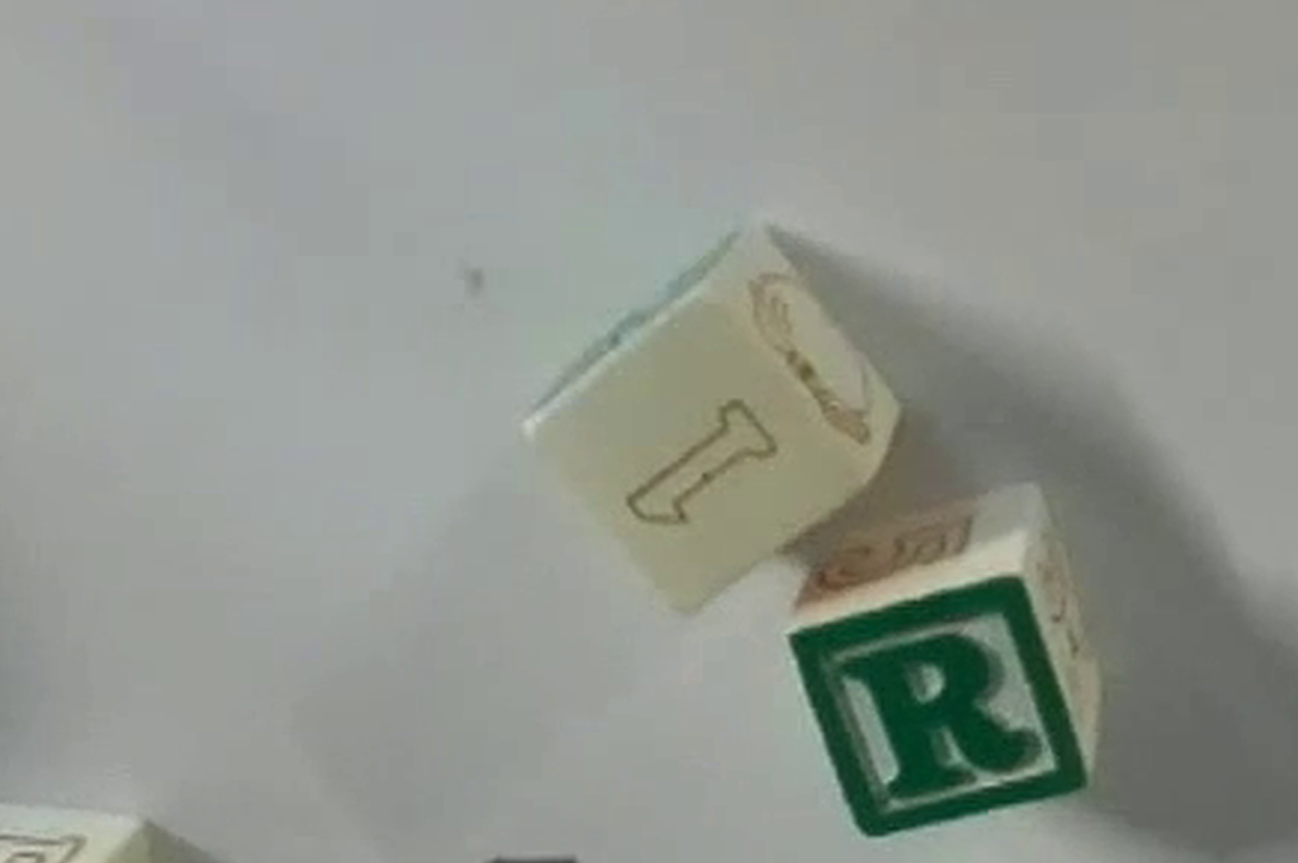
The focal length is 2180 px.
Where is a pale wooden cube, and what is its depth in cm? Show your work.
Location: (715, 427)
Opposite edges: (600, 522), (837, 328)
Apparent size = √((837 − 600)² + (522 − 328)²) = 306 px
Actual size ≈ 3.7 cm
Distance from the camera = focal length × actual size / apparent size = 2180 × 3.7 / 306 = 26.4 cm
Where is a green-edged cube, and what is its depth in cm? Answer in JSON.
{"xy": [942, 650], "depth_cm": 25.4}
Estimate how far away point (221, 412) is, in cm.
29.6
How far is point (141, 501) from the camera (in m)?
0.304
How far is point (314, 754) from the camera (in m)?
0.317
